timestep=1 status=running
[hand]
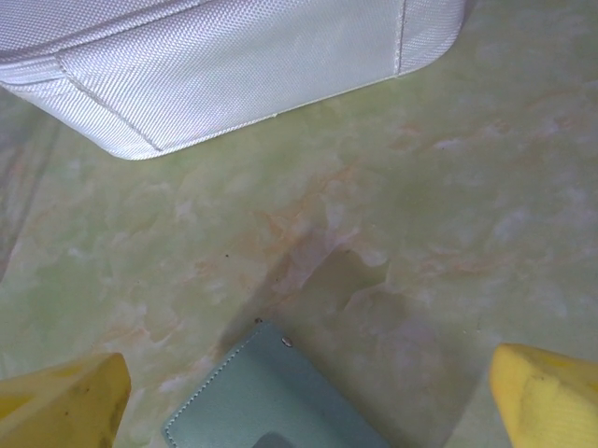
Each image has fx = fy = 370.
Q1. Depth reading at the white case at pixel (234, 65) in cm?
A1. 17.8 centimetres

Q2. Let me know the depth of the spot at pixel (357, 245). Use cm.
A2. 20.0 centimetres

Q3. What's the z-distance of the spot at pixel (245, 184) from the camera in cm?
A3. 22.3 centimetres

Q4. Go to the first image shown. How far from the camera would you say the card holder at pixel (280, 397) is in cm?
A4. 16.8 centimetres

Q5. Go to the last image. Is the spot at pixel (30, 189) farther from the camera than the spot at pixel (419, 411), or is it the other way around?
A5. The spot at pixel (30, 189)

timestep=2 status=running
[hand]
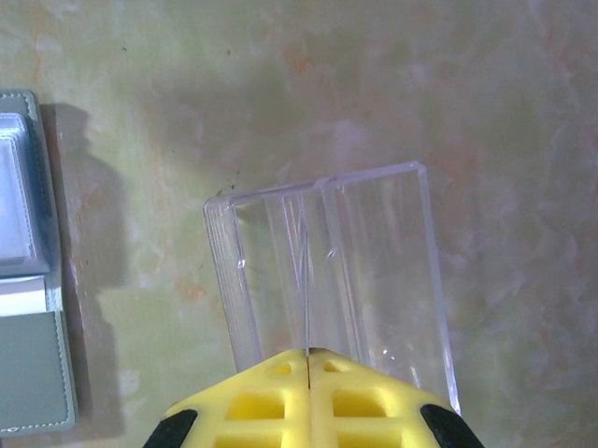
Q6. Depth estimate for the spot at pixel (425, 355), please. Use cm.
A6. 18.9 centimetres

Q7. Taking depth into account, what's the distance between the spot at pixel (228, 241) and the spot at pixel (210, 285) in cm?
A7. 2.3 centimetres

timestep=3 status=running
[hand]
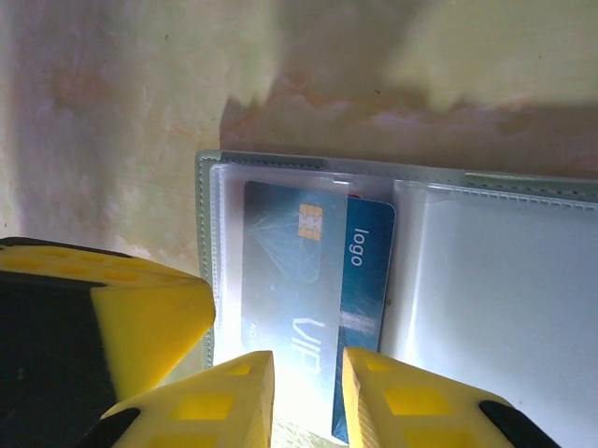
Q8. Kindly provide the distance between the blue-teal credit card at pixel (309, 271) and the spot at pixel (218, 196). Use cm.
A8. 4.3 centimetres

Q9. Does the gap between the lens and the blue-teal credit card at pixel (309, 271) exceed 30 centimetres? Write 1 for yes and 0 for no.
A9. 0

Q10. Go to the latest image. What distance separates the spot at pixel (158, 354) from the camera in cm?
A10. 10.1 centimetres

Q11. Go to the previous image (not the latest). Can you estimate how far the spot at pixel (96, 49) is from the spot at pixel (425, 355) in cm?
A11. 22.0 centimetres

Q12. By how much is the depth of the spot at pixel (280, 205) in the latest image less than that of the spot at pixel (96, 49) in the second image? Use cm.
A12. 4.8 centimetres

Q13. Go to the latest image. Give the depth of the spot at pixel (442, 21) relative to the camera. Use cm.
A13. 9.4 centimetres

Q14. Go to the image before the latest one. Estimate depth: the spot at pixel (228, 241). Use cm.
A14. 17.8 centimetres

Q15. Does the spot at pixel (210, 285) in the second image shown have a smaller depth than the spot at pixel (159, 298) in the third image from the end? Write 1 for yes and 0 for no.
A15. 1

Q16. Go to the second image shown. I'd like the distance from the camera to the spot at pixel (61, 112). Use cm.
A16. 16.7 centimetres

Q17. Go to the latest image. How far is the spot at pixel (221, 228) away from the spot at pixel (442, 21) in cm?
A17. 9.3 centimetres

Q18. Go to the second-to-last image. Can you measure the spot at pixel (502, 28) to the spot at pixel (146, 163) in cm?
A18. 18.7 centimetres

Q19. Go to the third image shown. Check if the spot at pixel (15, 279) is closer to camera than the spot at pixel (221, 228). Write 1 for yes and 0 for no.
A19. 1

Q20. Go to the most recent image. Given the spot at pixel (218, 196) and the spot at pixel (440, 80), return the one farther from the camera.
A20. The spot at pixel (218, 196)

